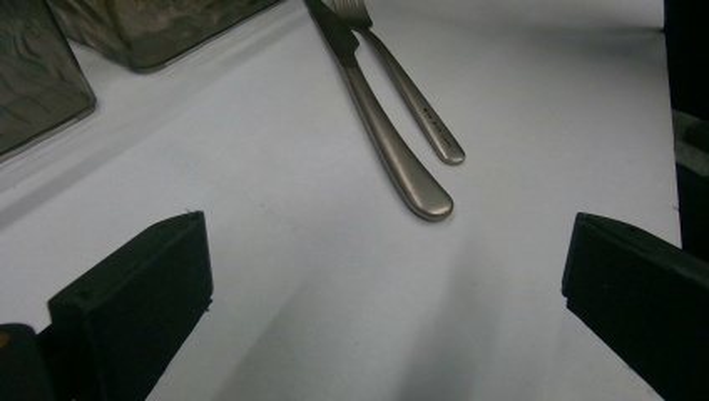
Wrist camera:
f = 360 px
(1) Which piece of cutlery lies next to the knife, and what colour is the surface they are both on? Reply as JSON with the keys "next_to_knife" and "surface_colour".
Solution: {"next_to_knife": "fork", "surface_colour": "white"}
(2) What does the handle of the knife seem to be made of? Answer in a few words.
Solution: Dull, silvery metal
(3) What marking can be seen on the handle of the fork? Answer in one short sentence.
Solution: There is a row of small dark marks along the handle, near its end.
(4) Need depth of the spot at pixel (510,269) from the camera. Answer in a sentence.
Solution: The spot at pixel (510,269) sits 5.7 inches from the camera.
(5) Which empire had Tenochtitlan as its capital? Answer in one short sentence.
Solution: Tenochtitlan was the capital of the Aztec Empire.
(6) Could you estimate how far the knife @ (380,132) is from the camera? Answer in a sentence.
Solution: In camera coordinates, the knife @ (380,132) has a depth of 7.1 inches.
